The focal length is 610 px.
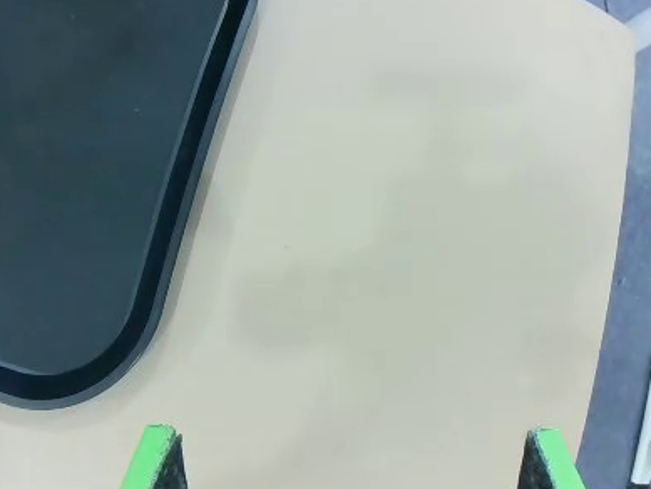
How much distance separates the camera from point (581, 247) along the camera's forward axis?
0.332 meters

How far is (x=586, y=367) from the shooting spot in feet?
1.060

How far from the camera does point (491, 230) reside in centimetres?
31.9

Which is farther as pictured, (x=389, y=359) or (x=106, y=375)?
(x=389, y=359)

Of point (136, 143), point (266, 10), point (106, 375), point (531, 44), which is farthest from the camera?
point (531, 44)

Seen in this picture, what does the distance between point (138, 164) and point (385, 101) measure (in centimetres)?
13.2

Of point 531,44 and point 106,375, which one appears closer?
point 106,375

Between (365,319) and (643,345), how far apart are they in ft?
3.976

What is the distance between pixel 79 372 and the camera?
26.1cm

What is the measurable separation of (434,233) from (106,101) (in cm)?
17.9

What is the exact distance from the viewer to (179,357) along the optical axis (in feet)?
0.912

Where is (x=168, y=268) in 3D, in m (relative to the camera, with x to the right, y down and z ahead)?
(-0.071, 0.011, 0.267)

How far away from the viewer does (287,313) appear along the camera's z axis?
291 millimetres

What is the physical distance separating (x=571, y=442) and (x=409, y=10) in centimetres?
26.4

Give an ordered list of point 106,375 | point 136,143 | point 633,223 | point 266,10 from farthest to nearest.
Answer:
1. point 633,223
2. point 266,10
3. point 136,143
4. point 106,375

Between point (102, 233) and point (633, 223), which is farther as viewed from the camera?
point (633, 223)

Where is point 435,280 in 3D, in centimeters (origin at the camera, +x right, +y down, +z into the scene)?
(5.7, 1.8, 30.9)

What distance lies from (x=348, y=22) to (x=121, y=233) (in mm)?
163

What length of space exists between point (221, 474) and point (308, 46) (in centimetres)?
22.1

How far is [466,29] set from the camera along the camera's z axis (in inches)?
13.07

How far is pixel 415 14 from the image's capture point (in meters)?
0.326

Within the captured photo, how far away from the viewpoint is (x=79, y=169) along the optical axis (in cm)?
27.3

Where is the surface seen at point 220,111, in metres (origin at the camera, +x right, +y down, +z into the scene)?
(-0.050, -0.063, 0.280)
